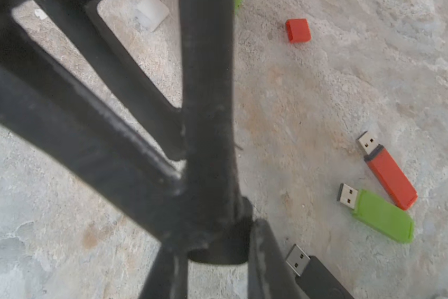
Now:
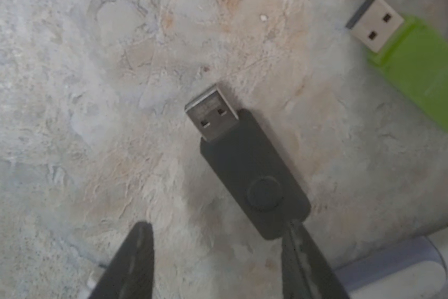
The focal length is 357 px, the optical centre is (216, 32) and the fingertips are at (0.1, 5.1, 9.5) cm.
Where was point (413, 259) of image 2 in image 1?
out of view
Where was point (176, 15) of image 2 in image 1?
[268, 214]
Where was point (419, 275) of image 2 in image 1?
out of view
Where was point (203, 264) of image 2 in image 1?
out of view
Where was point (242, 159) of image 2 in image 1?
[317, 283]
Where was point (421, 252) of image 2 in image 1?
out of view
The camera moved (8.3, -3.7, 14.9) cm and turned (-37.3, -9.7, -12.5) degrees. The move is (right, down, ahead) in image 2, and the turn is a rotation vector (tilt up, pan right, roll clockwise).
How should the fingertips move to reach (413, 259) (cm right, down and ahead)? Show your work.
Same point in image 1: out of view, so can't triangulate
Depth: about 12.7 cm
Right of the camera: about 7.1 cm
Down from the camera: about 7.5 cm
From the fingertips = (right, down, depth) - fingertips = (7.1, 7.5, 12.7) - (0.1, 5.1, 9.5) = (7.0, 2.4, 3.2) cm
Between the fingers? no
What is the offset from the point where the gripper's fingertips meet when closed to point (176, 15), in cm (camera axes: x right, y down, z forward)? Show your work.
Same point in image 1: (268, 214)
Lens distortion: small
Without the rotation = (268, 214) rotated by (37.3, 9.7, 12.5) degrees = (311, -17)
Disparity in x = 311 - 176 = 135 px
Pixels from centre = 311 - 216 = 95 px
Depth = (focal length * move right - pixels from centre * move ahead) / disparity = (357 * 8.3 - 95 * 14.9) / 135 = (2963.1 - 1415.5) / 135 = 1547.6 / 135 = 11.5 cm
Right of the camera = (x - centre x) * depth / focal length = (176 - 216) * 11.5 / 357 = -1.3 cm
Down from the camera = (y - centre y) * depth / focal length = (15 - 32) * 11.5 / 357 = -0.5 cm
From the fingertips = (right, down, depth) - fingertips = (-1.3, -0.5, 11.5) - (0.1, 5.1, 9.5) = (-1.4, -5.6, 2.0) cm
Between the fingers? no
